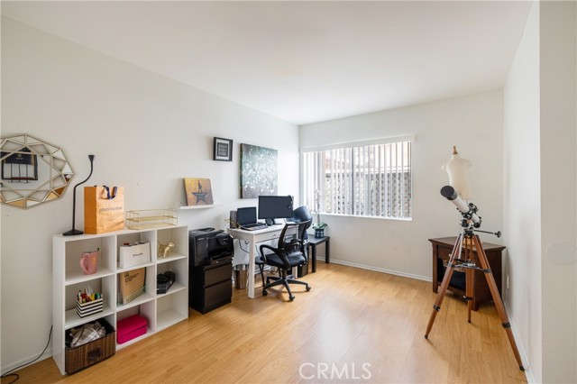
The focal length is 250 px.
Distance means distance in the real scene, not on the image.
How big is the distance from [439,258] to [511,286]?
0.74 metres

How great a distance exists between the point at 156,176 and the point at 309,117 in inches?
106

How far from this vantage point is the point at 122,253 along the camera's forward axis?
7.20 ft

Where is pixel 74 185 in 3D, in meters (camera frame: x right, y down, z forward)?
(-1.83, -0.06, 2.13)

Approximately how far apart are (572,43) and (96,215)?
11.2 feet

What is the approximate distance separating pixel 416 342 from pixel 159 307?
2.57m

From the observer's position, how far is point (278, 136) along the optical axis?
436 centimetres

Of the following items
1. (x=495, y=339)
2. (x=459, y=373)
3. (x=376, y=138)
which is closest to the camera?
(x=459, y=373)

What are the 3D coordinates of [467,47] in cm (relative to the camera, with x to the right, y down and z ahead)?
(157, -127, 218)

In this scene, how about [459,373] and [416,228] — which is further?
[416,228]

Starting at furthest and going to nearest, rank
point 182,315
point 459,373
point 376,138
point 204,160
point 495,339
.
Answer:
point 376,138 > point 204,160 > point 182,315 > point 495,339 > point 459,373

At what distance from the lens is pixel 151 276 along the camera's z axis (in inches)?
95.0

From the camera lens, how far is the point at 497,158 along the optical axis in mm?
3084

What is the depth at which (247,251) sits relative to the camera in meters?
3.71

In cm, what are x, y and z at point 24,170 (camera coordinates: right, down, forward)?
(-200, -16, 189)

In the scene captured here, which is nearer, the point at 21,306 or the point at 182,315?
the point at 21,306

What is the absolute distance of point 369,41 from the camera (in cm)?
209

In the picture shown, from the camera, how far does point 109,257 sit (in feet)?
7.05

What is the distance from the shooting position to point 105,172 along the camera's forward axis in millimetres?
2322

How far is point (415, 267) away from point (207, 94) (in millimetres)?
3780

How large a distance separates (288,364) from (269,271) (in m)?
2.15

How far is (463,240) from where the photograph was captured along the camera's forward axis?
2.34 meters

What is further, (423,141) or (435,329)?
(423,141)
